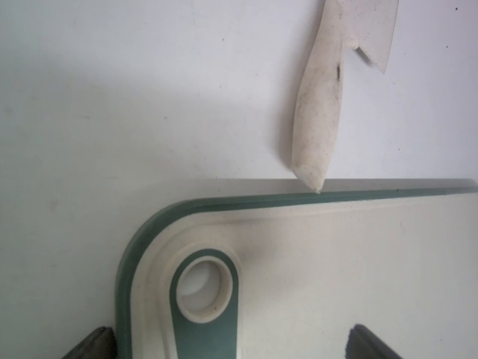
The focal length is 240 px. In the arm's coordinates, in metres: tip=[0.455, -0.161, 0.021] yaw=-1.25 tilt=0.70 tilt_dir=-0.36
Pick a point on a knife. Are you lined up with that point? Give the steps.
Knife: at (315, 108)
Where the gripper would land if it went straight down: (222, 327)
Gap right in the image ≈ 0.057 m
Gap up in the image ≈ 0.099 m
Image right, in the arm's axes = (cos(yaw), sin(yaw)) = (cos(-1.25), sin(-1.25)) = (0.315, -0.949)
Image up, in the arm's axes = (-sin(yaw), cos(yaw)) = (0.949, 0.315)
Move = gap right × image right + gap up × image up = 0.057 × (0.315, -0.949) + 0.099 × (0.949, 0.315) = (0.112, -0.023) m
New position = tip + move = (0.455, -0.161) + (0.112, -0.023) = (0.567, -0.184) m
Length of the move = √(0.112² + (-0.023)²) = 0.114 m
Lined up (within 0.02 m)? 0.114 ≥ 0.02, so no
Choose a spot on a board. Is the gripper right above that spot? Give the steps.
Board: at (339, 286)
Where the gripper would land if it went straight down: (222, 327)
Gap right in the image ≈ 0.078 m
Gap up in the image ≈ 0.005 m
Image right, in the arm's axes = (cos(yaw), sin(yaw)) = (cos(-1.25), sin(-1.25)) = (0.315, -0.949)
Image up, in the arm's axes = (-sin(yaw), cos(yaw)) = (0.949, 0.315)
Move = gap right × image right + gap up × image up = 0.078 × (0.315, -0.949) + 0.005 × (0.949, 0.315) = (0.029, -0.072) m
New position = tip + move = (0.455, -0.161) + (0.029, -0.072) = (0.484, -0.233) m
Length of the move = √(0.029² + (-0.072)²) = 0.078 m
Lined up (within 0.02 m)? 0.078 ≥ 0.02, so no
